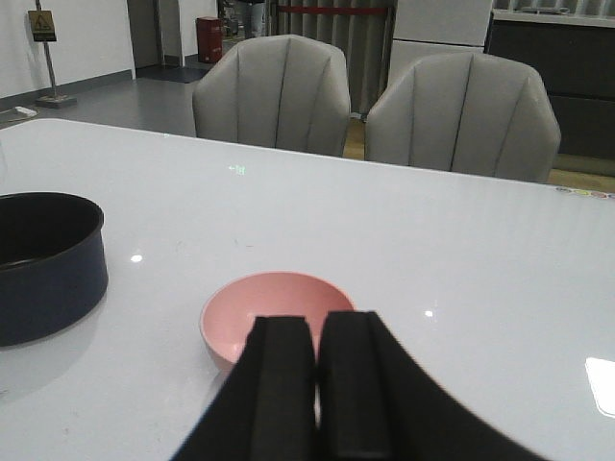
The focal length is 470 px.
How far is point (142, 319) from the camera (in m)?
0.477
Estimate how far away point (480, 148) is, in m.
1.257
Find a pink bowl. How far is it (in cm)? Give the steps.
Location: (265, 293)
Edges: (202, 333), (345, 295)
Span in pixels = √((345 − 202)² + (333 − 295)²) = 148 px
True span ≈ 13.0 cm
Depth = focal length × true span / span in pixels = 470 × 13.0 / 148 = 41.3 cm
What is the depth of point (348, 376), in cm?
9.2
